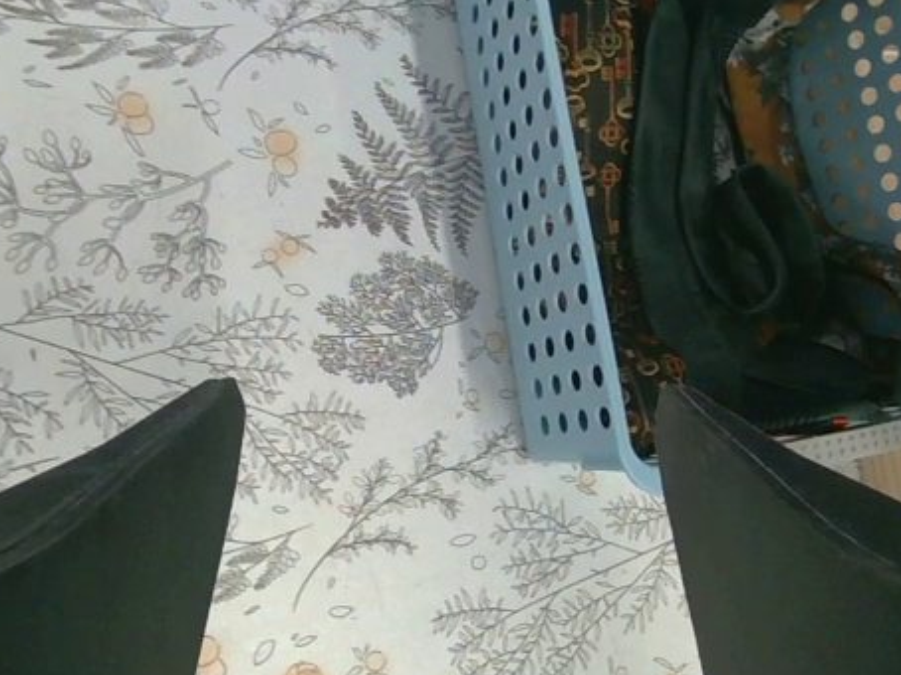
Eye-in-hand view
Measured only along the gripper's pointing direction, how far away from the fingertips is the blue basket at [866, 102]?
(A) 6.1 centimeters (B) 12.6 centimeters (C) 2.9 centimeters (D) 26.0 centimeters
(D) 26.0 centimeters
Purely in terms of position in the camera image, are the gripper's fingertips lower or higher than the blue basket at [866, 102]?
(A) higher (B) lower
(B) lower
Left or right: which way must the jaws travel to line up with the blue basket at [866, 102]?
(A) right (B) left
(A) right
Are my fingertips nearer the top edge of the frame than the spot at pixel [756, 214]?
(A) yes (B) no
(B) no
